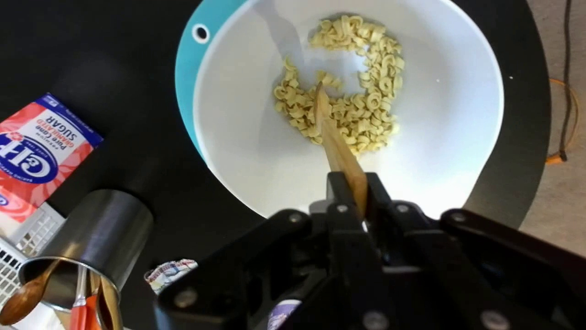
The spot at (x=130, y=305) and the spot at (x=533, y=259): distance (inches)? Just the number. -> 34.9
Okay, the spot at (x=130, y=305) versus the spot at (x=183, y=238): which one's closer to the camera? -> spot at (x=183, y=238)
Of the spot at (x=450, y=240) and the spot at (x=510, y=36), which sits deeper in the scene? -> spot at (x=510, y=36)
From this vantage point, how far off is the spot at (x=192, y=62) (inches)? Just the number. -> 11.3
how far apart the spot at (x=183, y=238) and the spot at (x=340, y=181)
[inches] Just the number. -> 22.3
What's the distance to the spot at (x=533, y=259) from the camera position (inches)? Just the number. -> 3.9
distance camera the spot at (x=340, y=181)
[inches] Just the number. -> 6.2
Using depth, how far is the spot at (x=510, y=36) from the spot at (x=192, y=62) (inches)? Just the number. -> 14.7
